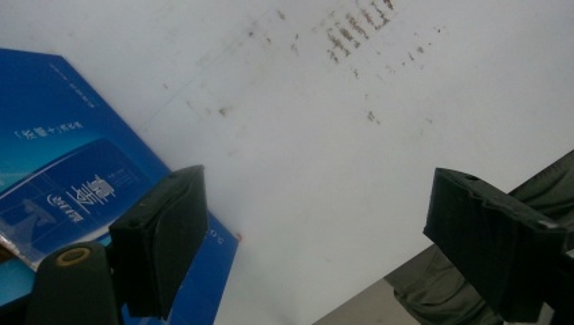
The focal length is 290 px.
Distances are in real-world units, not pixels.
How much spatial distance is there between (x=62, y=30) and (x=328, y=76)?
244mm

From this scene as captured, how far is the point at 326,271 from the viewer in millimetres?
336

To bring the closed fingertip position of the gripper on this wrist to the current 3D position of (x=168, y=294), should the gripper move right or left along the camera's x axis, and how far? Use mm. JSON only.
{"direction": "left", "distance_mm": 39}

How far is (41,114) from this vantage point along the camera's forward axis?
199mm

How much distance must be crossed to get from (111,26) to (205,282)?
238 mm

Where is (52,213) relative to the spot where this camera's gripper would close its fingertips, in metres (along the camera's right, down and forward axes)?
(-0.138, 0.020, 0.046)

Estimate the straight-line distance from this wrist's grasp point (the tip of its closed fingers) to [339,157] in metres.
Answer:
0.192

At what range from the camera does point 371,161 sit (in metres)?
0.301

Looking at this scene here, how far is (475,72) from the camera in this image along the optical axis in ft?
0.919

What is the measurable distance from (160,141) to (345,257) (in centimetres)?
23.5

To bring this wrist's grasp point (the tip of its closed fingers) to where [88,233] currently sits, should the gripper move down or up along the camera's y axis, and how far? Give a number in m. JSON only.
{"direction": "down", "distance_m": 0.034}

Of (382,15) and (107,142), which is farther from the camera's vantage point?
(382,15)

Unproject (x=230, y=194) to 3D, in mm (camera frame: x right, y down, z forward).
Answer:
(-59, 33, 308)

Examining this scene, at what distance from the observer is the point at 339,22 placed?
0.266 metres

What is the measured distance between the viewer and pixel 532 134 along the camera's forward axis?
297mm

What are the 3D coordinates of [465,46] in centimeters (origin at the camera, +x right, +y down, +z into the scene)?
(16.7, -10.9, 27.4)

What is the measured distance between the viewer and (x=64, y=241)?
155mm

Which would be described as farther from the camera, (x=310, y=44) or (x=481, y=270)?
(x=310, y=44)

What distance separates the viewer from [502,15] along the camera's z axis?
0.267 m

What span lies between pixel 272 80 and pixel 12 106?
190 millimetres

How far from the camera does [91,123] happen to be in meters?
0.237

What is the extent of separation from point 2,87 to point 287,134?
212mm

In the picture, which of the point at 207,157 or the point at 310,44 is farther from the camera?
the point at 207,157

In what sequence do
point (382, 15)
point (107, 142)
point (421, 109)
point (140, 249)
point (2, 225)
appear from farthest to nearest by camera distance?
point (421, 109) > point (382, 15) > point (107, 142) > point (2, 225) > point (140, 249)

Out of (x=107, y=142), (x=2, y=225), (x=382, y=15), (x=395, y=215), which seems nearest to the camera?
(x=2, y=225)

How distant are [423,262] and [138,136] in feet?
1.453

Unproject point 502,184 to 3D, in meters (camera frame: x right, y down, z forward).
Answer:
(0.230, 0.023, 0.311)
